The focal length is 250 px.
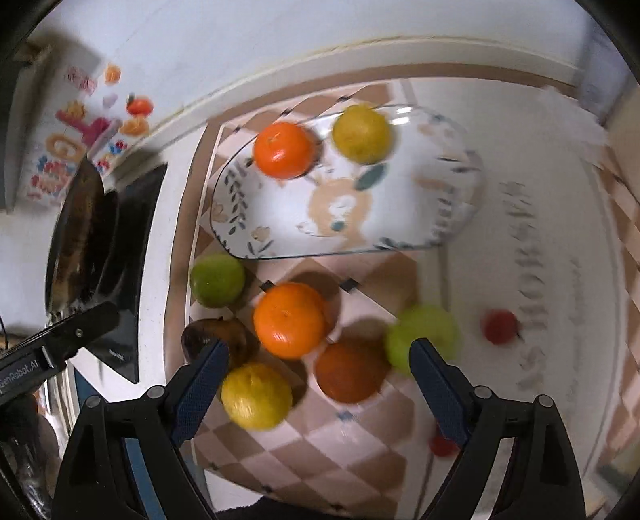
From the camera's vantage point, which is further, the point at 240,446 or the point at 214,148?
the point at 214,148

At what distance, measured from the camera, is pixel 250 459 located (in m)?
0.207

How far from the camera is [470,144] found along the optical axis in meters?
0.208

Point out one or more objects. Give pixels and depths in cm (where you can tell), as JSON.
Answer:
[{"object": "lemon", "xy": [255, 395], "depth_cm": 16.9}, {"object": "light green fruit", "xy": [421, 335]}, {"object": "yellow citrus", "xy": [361, 133], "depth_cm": 19.2}, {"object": "dark brown fruit", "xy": [220, 333]}, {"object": "patterned plate", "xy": [401, 207], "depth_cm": 21.1}]

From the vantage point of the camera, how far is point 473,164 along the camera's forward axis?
6.92 inches

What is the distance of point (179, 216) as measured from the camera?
1.069 ft

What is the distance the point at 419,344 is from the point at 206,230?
28.5 centimetres

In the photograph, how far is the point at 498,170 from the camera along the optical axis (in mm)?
192

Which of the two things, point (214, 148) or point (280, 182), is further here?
point (214, 148)

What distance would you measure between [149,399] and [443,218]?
0.714 feet

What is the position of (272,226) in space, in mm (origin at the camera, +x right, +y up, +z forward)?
(-48, 35, 252)

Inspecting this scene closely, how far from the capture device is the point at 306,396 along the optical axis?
0.681 ft

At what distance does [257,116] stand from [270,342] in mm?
314

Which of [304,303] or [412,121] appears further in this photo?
[412,121]

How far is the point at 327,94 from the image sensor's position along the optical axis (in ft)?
0.939

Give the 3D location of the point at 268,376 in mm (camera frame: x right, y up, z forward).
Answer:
(-42, -94, 183)

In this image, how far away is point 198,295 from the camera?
21.9cm

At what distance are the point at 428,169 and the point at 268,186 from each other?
16.9 cm
